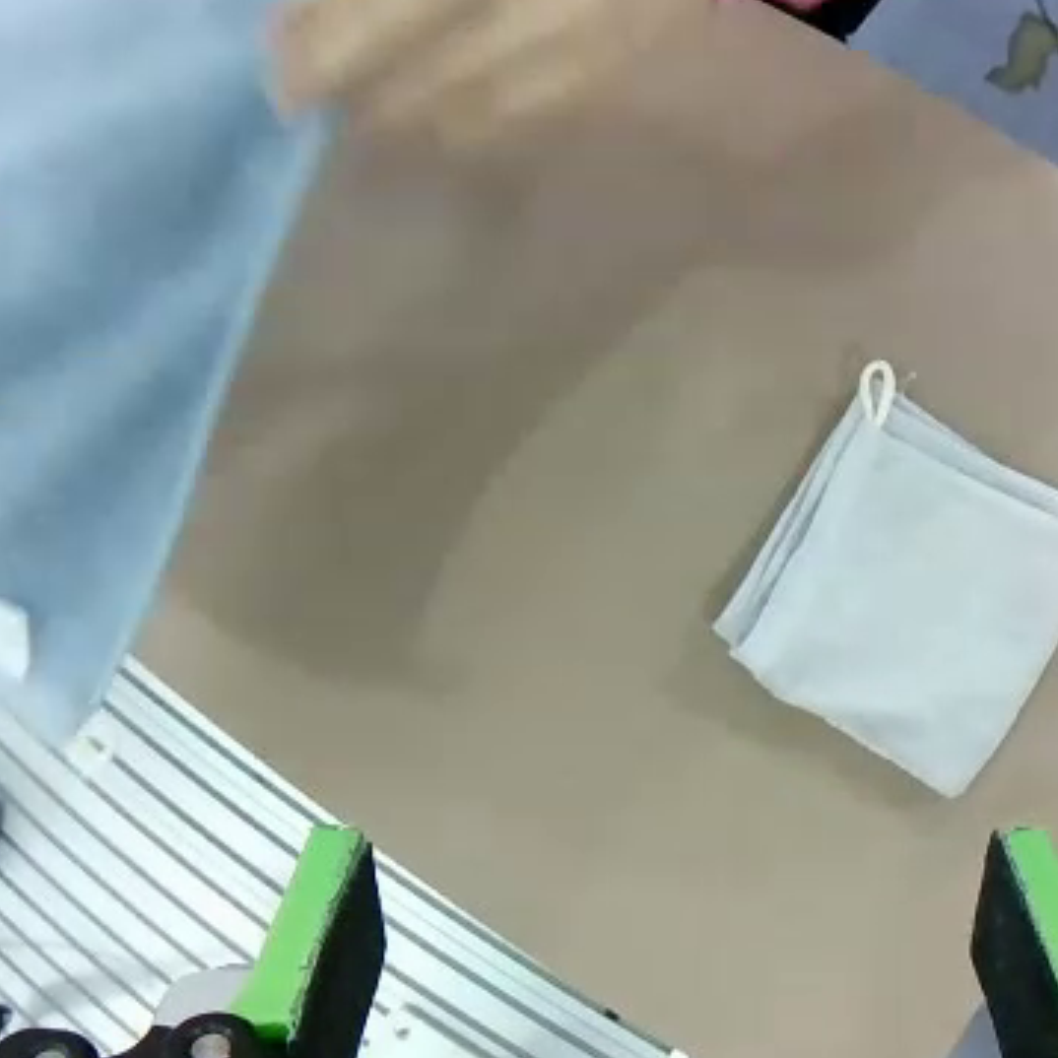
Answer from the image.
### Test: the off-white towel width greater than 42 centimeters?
Nope

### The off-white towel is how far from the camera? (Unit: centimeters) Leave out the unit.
58.7

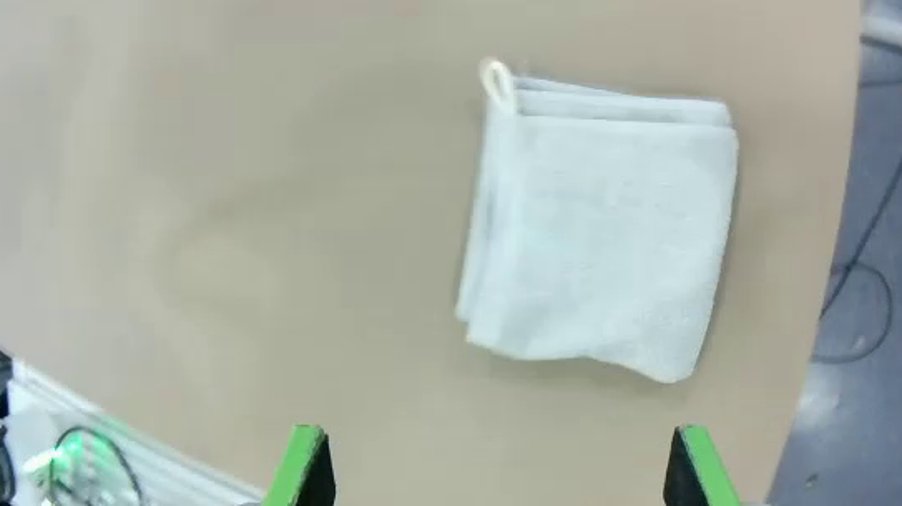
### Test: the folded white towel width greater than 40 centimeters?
Nope

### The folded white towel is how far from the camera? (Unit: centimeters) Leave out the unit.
39.0

